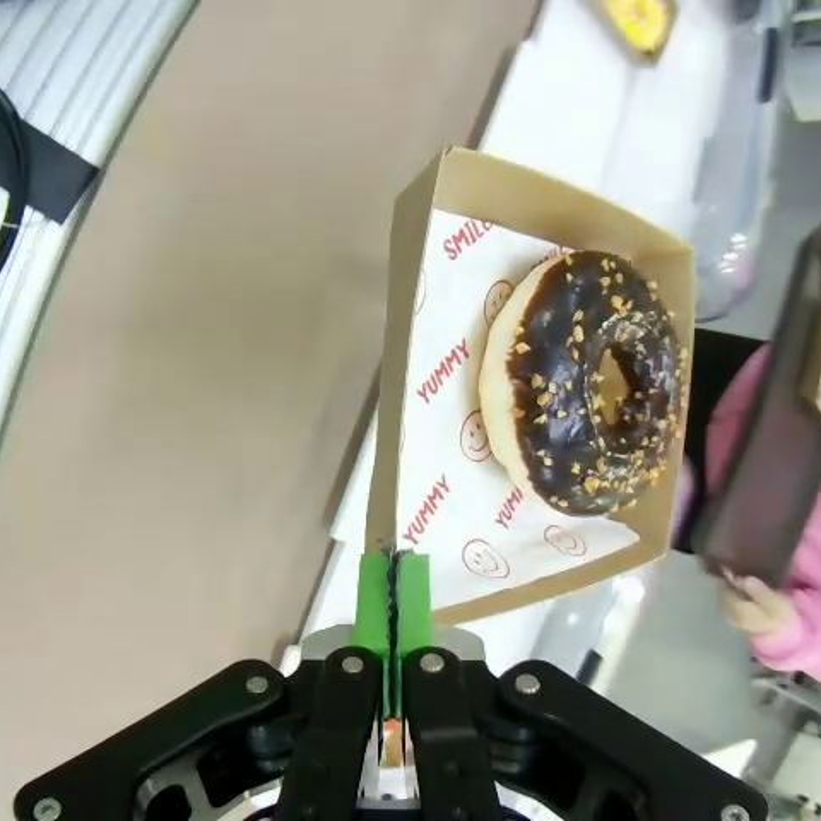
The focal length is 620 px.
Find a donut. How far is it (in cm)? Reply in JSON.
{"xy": [582, 360], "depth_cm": 17.7}
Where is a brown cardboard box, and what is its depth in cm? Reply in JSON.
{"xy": [469, 183], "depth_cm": 16.4}
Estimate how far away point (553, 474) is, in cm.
18.3
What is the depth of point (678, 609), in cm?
257.7
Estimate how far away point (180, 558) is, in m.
0.446
